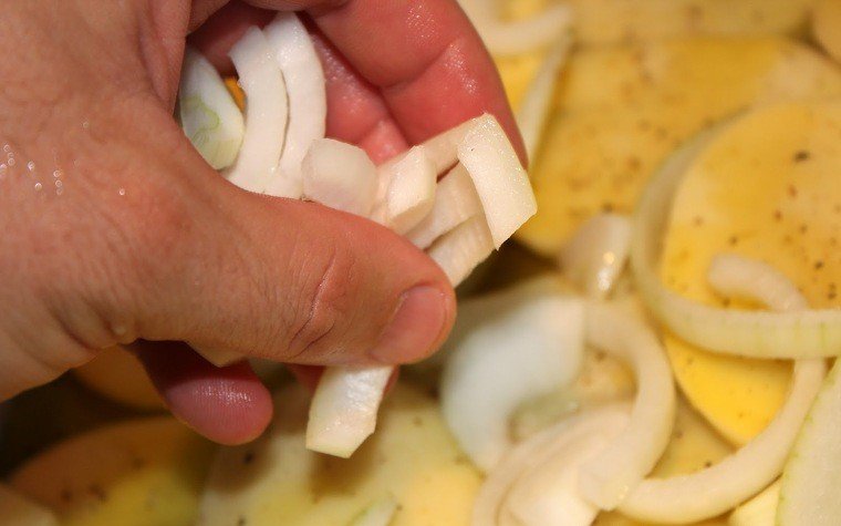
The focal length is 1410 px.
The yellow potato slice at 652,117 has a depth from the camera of 31.7 centimeters.
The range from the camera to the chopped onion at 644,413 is 26.8 centimeters.
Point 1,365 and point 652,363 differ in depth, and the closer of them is point 1,365.
